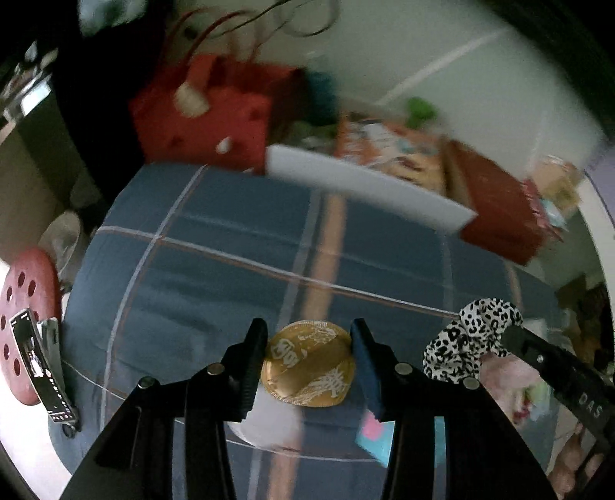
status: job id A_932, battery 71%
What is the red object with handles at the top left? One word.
Bag
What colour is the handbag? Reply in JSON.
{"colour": "red"}
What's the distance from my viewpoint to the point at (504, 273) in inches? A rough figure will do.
15in
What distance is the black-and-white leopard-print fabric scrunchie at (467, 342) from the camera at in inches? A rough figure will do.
6in
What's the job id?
A_932
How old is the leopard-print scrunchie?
Can't tell from the photo.
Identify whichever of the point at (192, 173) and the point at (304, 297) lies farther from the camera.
The point at (192, 173)
